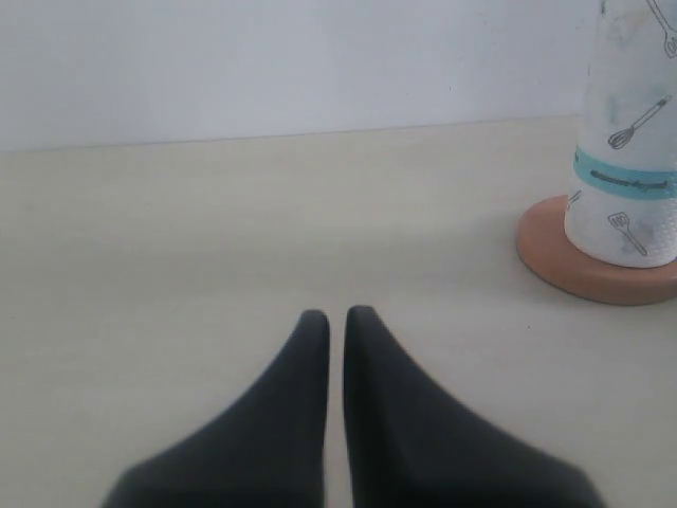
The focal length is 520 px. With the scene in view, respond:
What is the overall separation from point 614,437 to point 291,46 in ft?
1.679

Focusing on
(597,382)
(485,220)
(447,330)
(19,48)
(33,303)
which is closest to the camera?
(597,382)

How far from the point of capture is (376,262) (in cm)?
43.8

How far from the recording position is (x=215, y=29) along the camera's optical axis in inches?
23.90

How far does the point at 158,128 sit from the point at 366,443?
66.3cm

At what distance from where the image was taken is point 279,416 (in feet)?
0.234

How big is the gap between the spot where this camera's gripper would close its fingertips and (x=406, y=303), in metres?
0.280

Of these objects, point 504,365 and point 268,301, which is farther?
point 268,301

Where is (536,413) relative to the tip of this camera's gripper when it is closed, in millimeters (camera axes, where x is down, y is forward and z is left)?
(75, 187, -115)

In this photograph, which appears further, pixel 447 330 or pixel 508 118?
pixel 508 118

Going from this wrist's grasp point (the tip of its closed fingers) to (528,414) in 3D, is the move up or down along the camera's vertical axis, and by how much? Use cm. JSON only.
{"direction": "down", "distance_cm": 7.5}

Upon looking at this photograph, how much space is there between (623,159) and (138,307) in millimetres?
367

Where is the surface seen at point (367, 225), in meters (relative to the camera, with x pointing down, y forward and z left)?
(-0.004, 0.487, -0.029)

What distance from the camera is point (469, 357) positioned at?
34.5cm

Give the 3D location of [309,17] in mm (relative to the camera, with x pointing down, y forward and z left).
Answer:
(-244, 601, 31)

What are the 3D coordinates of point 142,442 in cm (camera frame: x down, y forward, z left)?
(12.4, 30.8, 11.4)

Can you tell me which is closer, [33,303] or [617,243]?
[617,243]

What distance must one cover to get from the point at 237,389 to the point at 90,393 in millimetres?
97

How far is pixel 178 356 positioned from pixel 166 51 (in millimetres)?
406

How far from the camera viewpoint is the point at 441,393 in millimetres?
79

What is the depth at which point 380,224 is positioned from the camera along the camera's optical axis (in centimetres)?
48.8

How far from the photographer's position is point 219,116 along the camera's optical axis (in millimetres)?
670

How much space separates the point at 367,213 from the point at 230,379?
0.224 metres

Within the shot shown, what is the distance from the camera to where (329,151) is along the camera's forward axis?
0.633 meters

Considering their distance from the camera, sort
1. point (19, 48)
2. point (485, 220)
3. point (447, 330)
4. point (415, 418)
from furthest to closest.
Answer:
point (19, 48)
point (485, 220)
point (447, 330)
point (415, 418)

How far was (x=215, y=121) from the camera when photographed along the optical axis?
2.211ft

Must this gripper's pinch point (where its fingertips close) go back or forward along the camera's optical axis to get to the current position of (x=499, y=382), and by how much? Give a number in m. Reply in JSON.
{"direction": "forward", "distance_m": 0.208}
